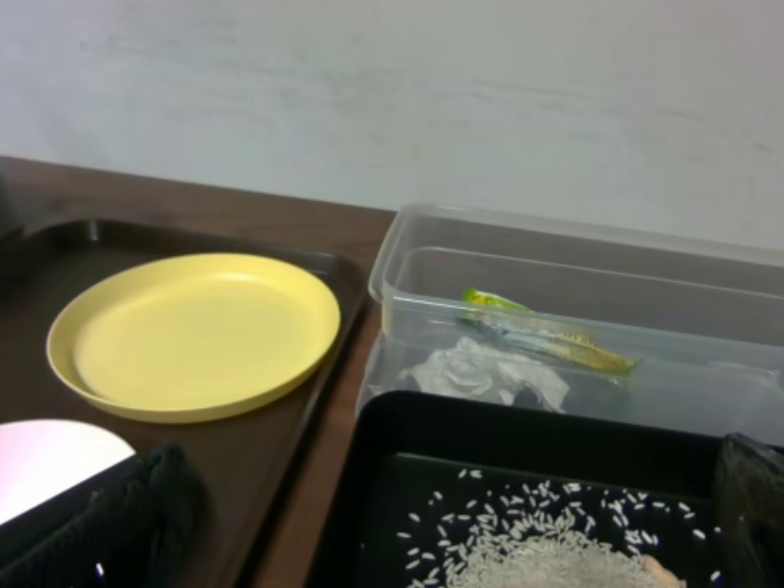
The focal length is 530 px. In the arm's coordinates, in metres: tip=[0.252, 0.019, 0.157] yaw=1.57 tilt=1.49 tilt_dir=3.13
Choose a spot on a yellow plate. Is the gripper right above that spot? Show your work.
Yellow plate: pixel (196, 335)
Where the gripper would land: below the image
Offset right in the image ≈ -0.162 m
Offset up in the image ≈ 0.245 m
Image right, in the arm's axes = (cos(yaw), sin(yaw)) = (cos(1.57), sin(1.57)) = (0.001, 1.000)
Image up, in the arm's axes = (-sin(yaw), cos(yaw)) = (-1.000, 0.001)
Move = offset right · image right + offset up · image up = -0.162 · (0.001, 1.000) + 0.245 · (-1.000, 0.001) = (-0.245, -0.162) m
New position = tip + move = (0.252, 0.019) + (-0.245, -0.162) = (0.007, -0.143) m
Distance to move = √((-0.245)² + (-0.162)²) = 0.294 m
Lined up (within 0.02 m)? 0.294 ≥ 0.02, so no
